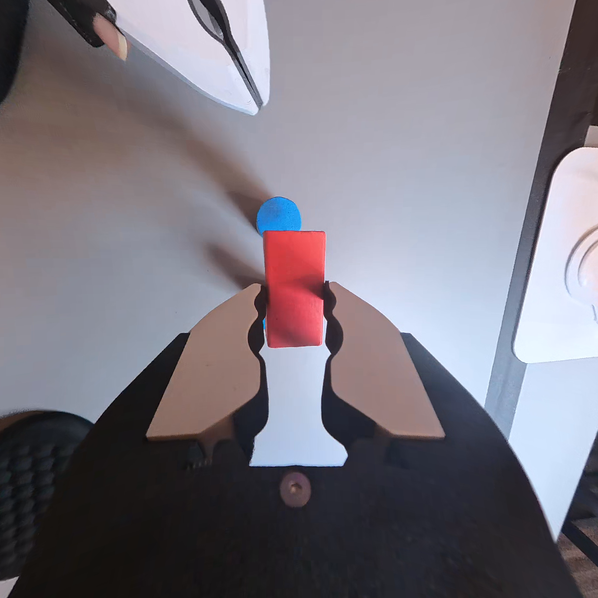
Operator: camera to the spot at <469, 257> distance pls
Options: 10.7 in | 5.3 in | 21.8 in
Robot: 10.7 in
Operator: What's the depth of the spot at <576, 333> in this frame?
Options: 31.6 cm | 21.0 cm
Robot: 31.6 cm
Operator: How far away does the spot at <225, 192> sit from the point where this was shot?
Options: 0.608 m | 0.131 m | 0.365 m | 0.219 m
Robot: 0.219 m
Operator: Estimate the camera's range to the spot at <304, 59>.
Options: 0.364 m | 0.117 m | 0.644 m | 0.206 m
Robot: 0.206 m
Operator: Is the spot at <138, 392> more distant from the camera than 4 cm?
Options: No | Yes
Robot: Yes
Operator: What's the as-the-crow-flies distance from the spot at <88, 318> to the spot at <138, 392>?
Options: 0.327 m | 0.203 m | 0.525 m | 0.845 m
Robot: 0.203 m
